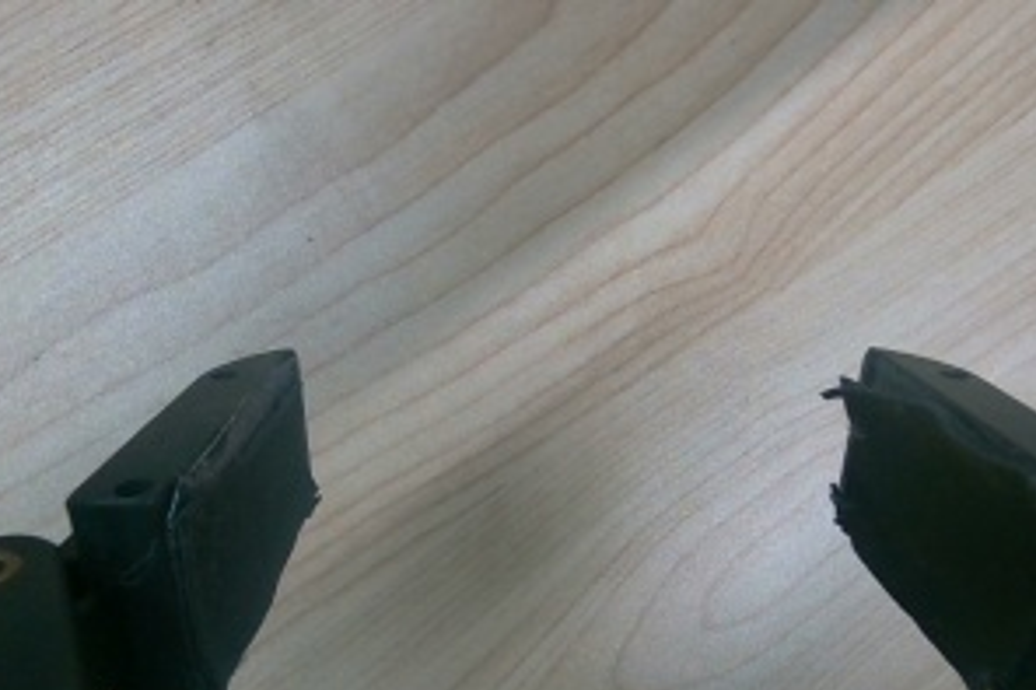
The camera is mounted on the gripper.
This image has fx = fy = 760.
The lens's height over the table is 14.4 cm.
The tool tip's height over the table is 3.3 cm.
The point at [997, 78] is 0.0 cm above the table.
